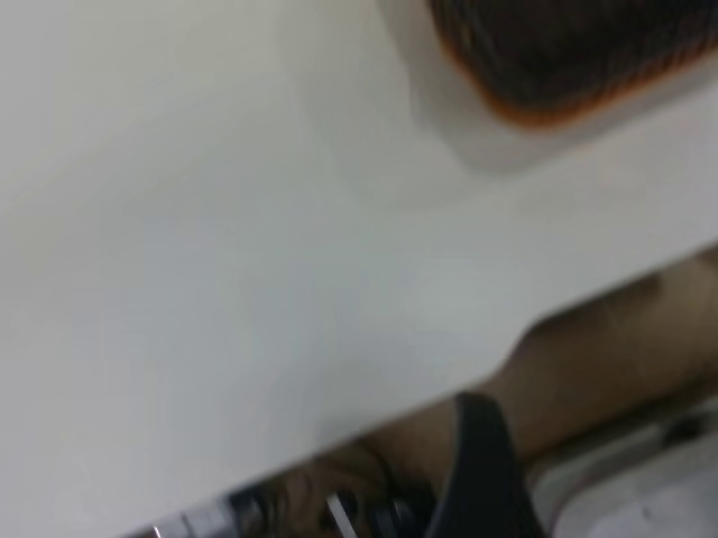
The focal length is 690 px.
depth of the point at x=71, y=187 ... 53.7 centimetres.
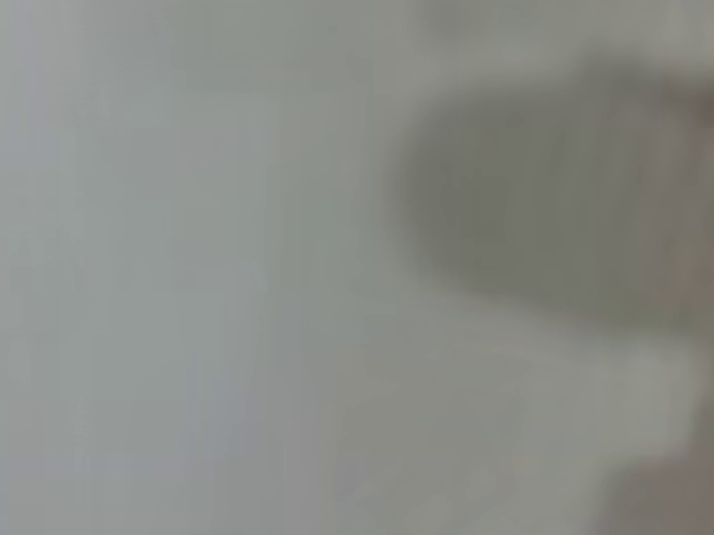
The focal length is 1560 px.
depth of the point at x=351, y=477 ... 20.6 centimetres.
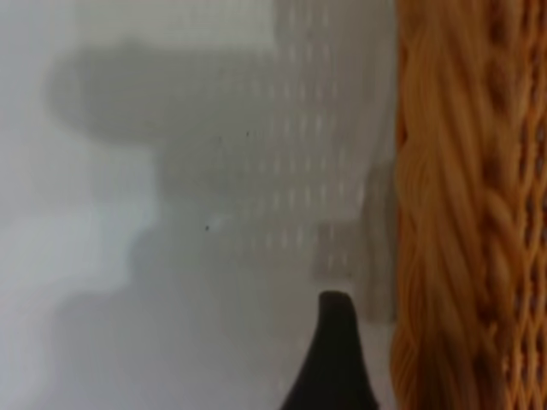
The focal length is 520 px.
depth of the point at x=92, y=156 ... 17.7 centimetres.
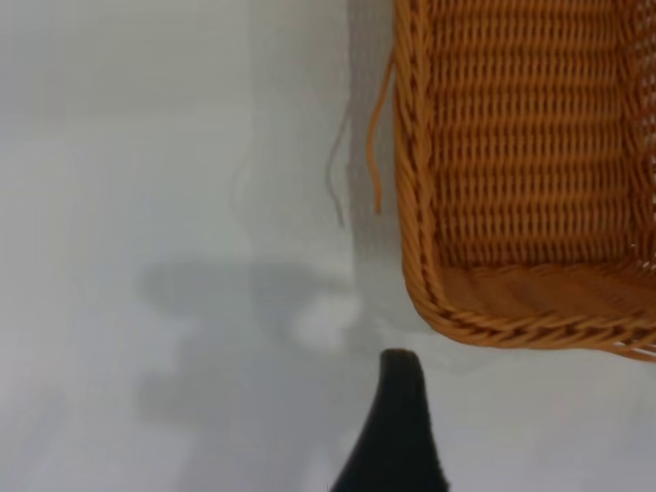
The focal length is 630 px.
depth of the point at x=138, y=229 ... 37.3 centimetres.
